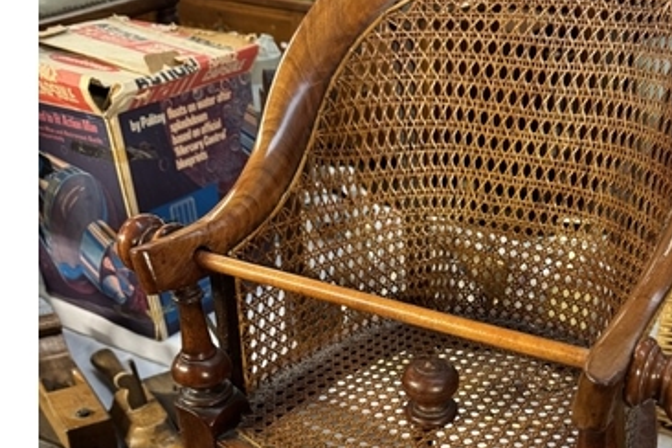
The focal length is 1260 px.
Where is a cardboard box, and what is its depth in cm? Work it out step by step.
Position in the image: (131, 149)
Endpoints: (83, 307), (168, 28)
Size in pixels = √((168 − 83)² + (307 − 28)²) = 292 px
Real size ≈ 28.2 cm
Depth = focal length × real size / size in pixels = 1260 × 28.2 / 292 = 121.7 cm
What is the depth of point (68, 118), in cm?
117.8
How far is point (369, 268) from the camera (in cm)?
101.0
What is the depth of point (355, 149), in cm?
98.7
